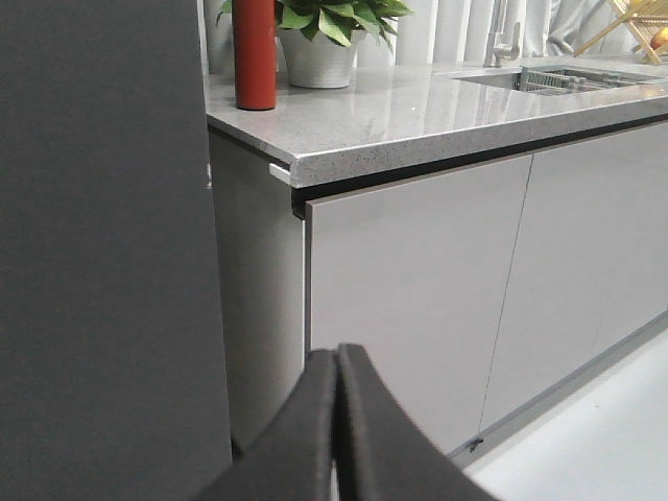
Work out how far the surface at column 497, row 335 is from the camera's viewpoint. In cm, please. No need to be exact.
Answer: 109cm
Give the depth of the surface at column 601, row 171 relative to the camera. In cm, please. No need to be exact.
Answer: 110cm
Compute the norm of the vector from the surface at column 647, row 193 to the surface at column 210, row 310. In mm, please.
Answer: 1186mm
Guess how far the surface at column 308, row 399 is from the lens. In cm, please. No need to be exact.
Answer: 9cm
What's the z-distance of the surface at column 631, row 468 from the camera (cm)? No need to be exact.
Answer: 126cm
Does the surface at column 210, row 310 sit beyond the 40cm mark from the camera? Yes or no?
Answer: yes
